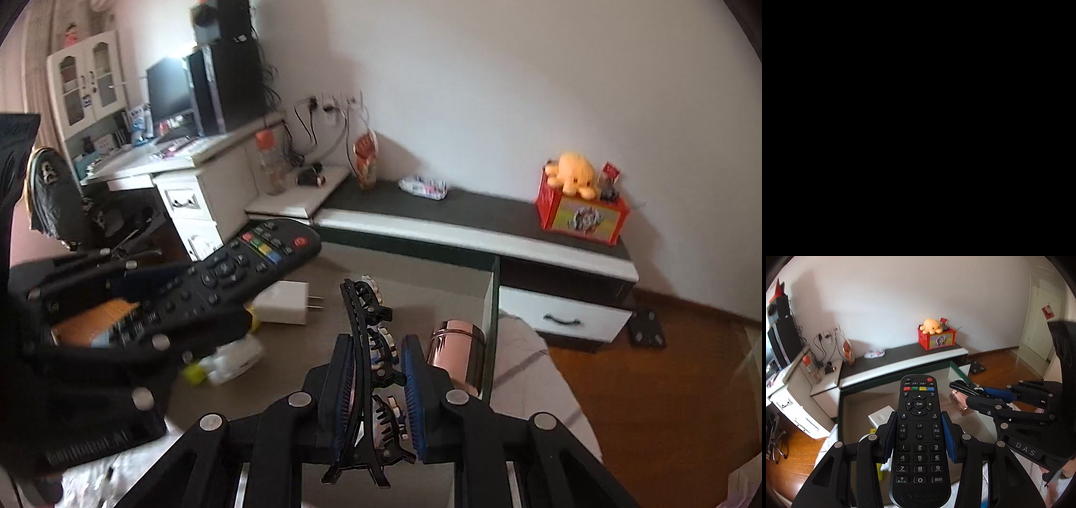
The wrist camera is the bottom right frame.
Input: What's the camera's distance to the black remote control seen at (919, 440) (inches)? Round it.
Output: 4 inches.
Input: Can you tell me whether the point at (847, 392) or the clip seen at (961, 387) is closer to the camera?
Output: The clip seen at (961, 387).
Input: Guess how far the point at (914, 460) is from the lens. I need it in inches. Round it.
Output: 3 inches.
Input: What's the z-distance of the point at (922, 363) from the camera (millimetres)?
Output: 939 millimetres.
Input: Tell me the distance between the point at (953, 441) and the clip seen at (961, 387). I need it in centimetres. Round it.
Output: 8 centimetres.
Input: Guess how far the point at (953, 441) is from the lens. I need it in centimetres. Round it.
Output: 7 centimetres.
